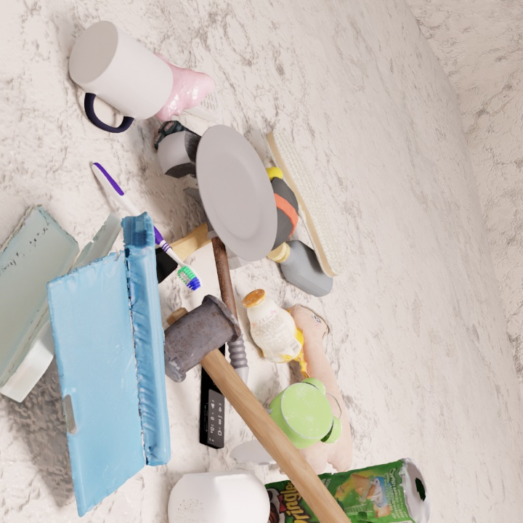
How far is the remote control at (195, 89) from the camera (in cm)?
97.0
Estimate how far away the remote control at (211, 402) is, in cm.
82.4
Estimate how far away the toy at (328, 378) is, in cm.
98.5
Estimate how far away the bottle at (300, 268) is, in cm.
109.8
